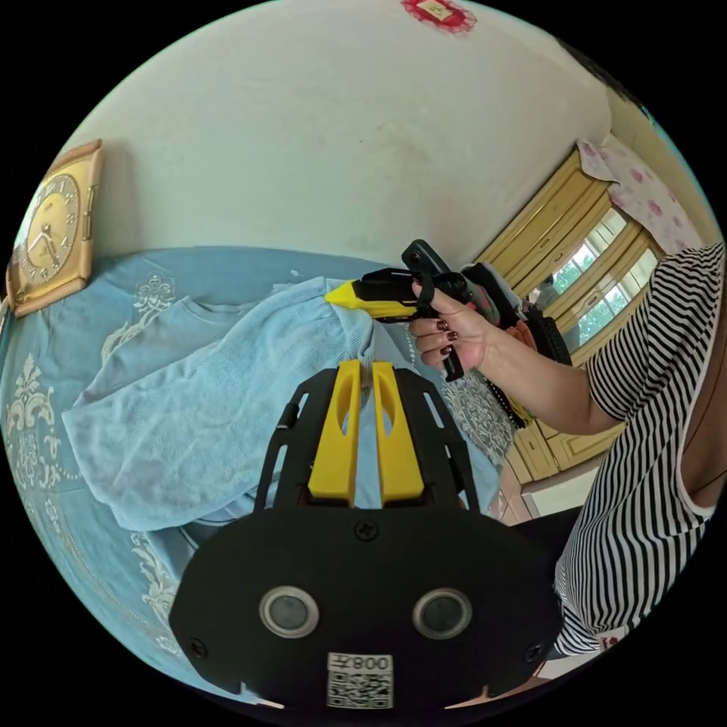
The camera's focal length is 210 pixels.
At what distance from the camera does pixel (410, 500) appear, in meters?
0.063 m

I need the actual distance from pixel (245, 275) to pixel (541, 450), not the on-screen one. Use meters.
2.670 m

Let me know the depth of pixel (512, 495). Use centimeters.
170.3 cm

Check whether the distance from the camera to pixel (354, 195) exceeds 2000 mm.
No

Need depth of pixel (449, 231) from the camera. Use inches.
46.9 in

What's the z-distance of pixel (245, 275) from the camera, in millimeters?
556 mm

